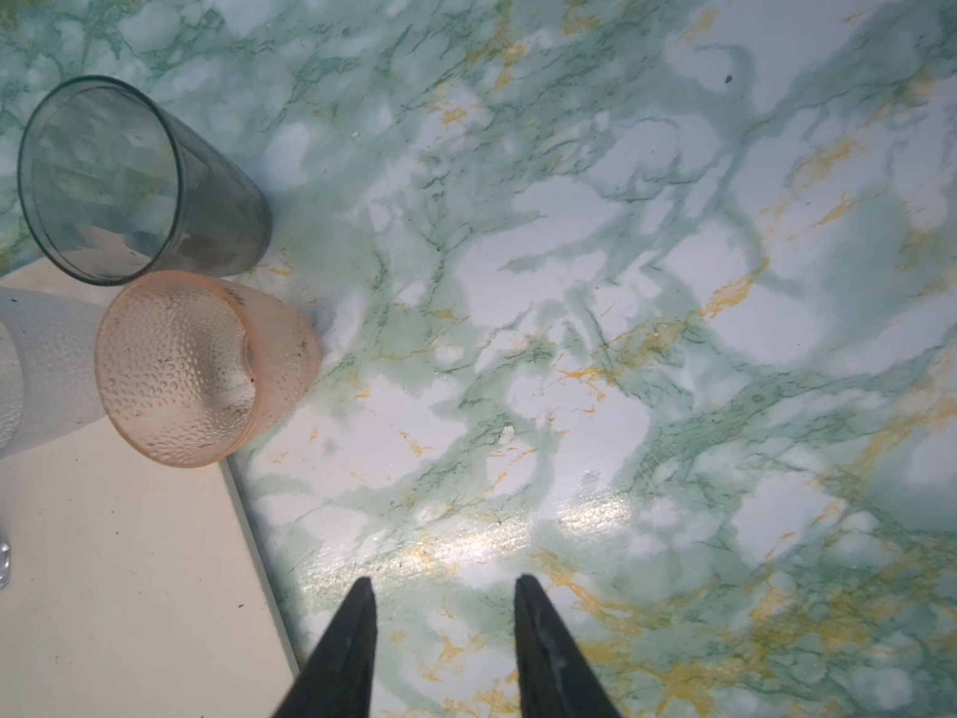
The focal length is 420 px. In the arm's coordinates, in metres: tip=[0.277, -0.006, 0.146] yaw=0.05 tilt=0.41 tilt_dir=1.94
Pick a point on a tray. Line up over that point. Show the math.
Tray: pixel (105, 580)
Going straight down, the gripper lands at: (471, 438)
Offset right in the picture ~ -0.240 m
Offset up in the picture ~ -0.097 m
Picture right, in the arm's axes = (cos(yaw), sin(yaw)) = (cos(0.05), sin(0.05)) = (0.999, 0.050)
Picture up, in the arm's axes = (-sin(yaw), cos(yaw)) = (-0.050, 0.999)
Move = offset right * picture right + offset up * picture up = -0.240 * (0.999, 0.050) + (-0.097) * (-0.050, 0.999) = (-0.235, -0.109) m
New position = tip + move = (0.277, -0.006) + (-0.235, -0.109) = (0.042, -0.115) m
Length of the move = sqrt((-0.235)**2 + (-0.109)**2) = 0.259 m
Lined up before the move (within 0.02 m)? 0.259 >= 0.02, so no
